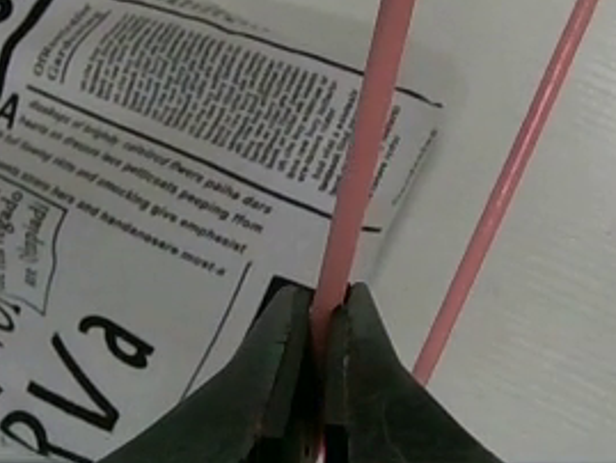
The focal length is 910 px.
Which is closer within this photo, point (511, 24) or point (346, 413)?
point (346, 413)

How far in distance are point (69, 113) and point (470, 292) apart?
0.167 metres

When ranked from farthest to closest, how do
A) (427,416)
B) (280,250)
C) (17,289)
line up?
(17,289) > (280,250) > (427,416)

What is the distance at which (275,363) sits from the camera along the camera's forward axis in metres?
0.107

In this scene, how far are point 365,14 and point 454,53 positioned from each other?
1.56 inches

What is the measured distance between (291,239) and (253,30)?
0.080 metres

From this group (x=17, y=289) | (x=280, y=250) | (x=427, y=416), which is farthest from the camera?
(x=17, y=289)

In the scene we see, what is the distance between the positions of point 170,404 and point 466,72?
16.8cm

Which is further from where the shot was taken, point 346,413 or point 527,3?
point 527,3

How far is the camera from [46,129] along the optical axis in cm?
35.1

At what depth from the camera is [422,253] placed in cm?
34.8

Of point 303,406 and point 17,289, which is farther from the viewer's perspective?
point 17,289

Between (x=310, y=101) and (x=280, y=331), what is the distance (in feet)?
0.662

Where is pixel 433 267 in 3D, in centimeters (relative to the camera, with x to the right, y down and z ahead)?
(4.8, 1.4, 34.7)

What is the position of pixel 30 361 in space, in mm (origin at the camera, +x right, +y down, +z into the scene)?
(-109, 51, 365)

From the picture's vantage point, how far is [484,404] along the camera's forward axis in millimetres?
341

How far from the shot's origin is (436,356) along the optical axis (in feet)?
1.129

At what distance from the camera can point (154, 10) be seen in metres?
0.351

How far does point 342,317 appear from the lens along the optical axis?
0.126 m

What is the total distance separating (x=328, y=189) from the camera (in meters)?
0.314

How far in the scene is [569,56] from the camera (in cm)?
33.3

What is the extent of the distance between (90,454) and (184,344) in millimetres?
60

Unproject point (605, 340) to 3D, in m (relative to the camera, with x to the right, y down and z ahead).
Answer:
(0.110, 0.040, 0.330)
